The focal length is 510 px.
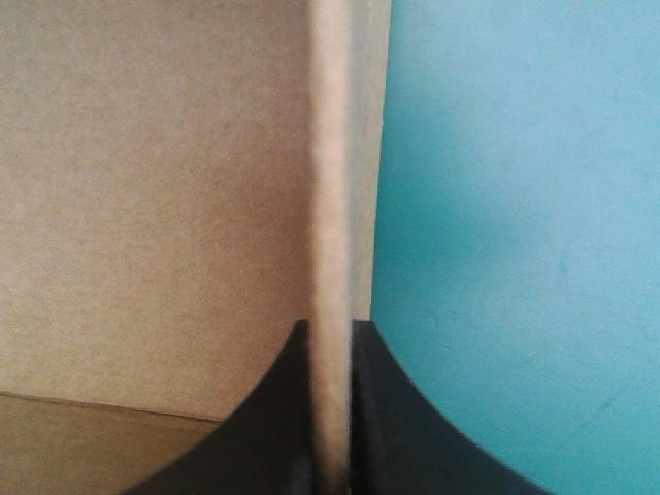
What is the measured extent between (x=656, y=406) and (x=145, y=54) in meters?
0.21

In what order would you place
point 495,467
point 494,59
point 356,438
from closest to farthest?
1. point 495,467
2. point 356,438
3. point 494,59

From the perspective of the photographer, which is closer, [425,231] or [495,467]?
[495,467]

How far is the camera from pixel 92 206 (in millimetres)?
182

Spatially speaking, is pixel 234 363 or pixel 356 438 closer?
pixel 356 438

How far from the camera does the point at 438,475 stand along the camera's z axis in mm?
63

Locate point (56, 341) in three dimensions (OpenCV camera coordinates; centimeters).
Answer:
(-10.2, 4.4, 19.3)

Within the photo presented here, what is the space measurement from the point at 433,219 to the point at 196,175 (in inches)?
3.26

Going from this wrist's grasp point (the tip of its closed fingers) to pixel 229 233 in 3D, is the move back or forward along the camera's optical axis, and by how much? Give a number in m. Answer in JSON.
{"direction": "forward", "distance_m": 0.054}

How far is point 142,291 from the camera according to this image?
0.604 feet

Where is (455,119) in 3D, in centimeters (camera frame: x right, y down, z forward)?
(4.1, -3.4, 16.7)

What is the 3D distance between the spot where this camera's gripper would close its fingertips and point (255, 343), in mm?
65

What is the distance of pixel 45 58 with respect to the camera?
0.18 m

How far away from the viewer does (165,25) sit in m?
0.17

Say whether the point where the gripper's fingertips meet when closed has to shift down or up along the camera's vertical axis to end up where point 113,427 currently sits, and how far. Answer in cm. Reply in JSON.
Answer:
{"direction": "down", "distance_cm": 4.0}

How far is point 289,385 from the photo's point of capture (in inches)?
3.49

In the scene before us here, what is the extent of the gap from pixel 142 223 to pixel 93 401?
7.3cm

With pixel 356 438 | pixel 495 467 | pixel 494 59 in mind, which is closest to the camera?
pixel 495 467

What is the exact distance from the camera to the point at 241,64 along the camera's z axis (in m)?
0.17

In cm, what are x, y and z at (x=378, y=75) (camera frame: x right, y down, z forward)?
(1.6, -4.8, 16.7)

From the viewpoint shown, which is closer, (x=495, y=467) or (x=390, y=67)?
(x=495, y=467)

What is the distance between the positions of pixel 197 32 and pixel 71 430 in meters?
0.14

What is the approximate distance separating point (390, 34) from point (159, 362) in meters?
0.14

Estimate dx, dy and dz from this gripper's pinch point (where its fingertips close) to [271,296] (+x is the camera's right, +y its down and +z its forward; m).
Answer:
(-0.021, -0.007, 0.054)

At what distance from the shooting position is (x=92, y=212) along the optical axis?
183mm

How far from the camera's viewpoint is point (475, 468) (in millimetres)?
66

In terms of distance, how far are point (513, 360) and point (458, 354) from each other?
1.9cm
